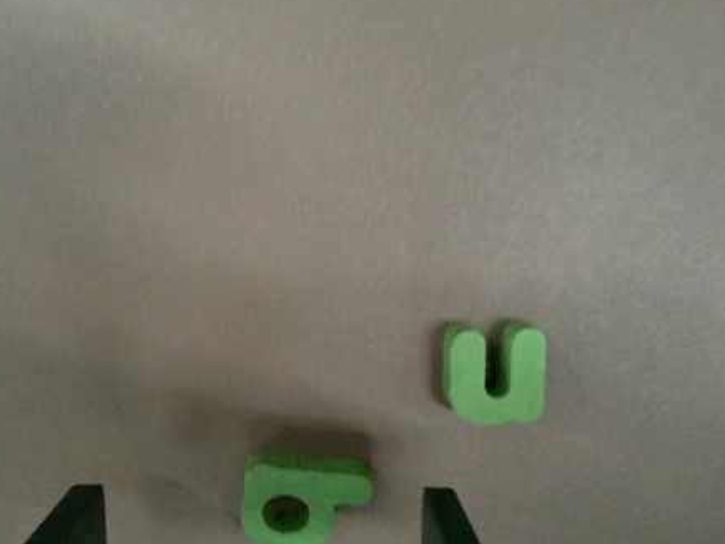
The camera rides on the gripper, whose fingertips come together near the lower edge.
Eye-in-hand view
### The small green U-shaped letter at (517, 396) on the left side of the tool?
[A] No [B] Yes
A

